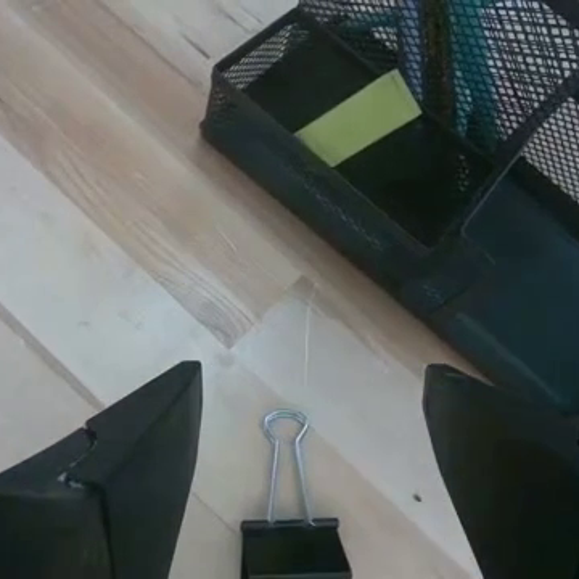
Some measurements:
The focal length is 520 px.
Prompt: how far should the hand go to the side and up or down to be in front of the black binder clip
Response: 0.4 centimeters left, 7.6 centimeters down

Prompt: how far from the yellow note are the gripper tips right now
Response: 13.6 centimeters

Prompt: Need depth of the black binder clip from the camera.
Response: 17.2 centimeters

